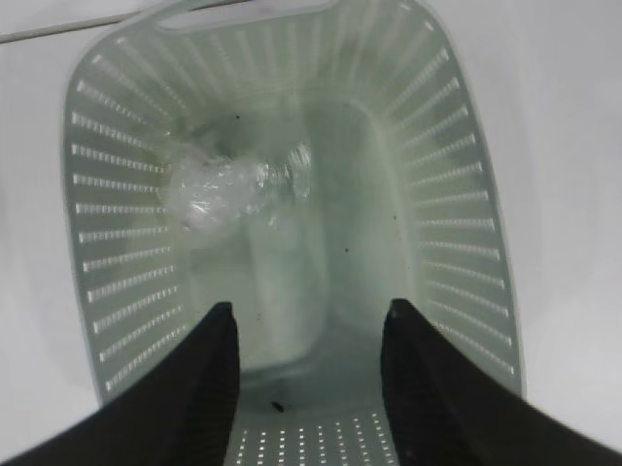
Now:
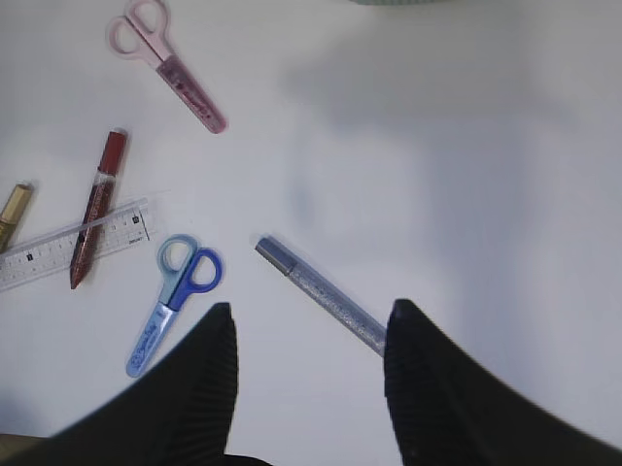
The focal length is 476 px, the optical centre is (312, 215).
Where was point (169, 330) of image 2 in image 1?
out of view
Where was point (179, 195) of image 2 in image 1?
out of view
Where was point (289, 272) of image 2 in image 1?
out of view
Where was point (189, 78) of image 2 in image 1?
out of view
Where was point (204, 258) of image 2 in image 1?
out of view
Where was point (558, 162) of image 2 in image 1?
out of view
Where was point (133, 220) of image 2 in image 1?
out of view
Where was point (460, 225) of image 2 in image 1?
out of view
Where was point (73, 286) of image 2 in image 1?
out of view
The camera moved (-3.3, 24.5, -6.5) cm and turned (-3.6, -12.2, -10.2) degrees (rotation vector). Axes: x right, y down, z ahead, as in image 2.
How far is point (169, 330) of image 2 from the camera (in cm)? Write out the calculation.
In image 1: out of view, so can't triangulate
Depth: about 38.7 cm
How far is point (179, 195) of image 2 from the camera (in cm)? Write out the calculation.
In image 1: out of view, so can't triangulate
Depth: about 37.8 cm
